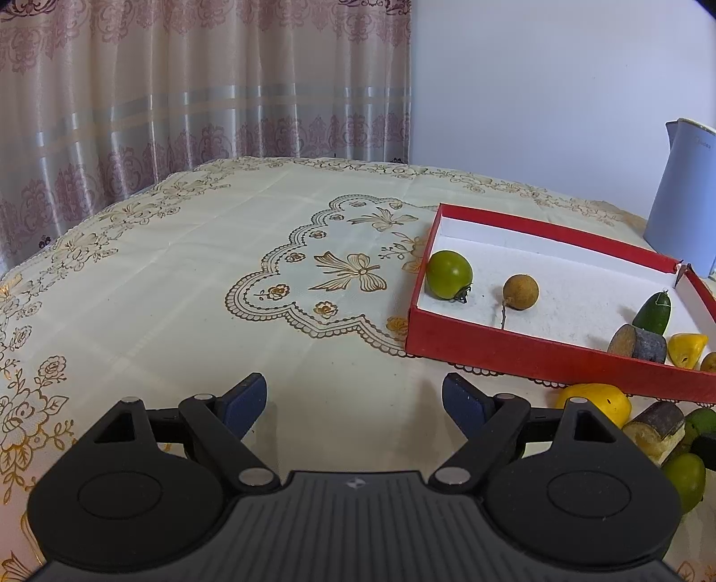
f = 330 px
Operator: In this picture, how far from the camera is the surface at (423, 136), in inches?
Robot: 48.5 in
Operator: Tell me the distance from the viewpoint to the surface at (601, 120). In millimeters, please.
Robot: 800 mm
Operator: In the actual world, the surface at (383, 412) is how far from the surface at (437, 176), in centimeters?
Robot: 46.6 cm
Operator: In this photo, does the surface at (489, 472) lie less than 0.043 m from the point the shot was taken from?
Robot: No
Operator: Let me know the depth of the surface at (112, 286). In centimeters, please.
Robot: 25.7 cm
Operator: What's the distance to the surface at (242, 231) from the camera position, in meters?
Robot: 0.346 m
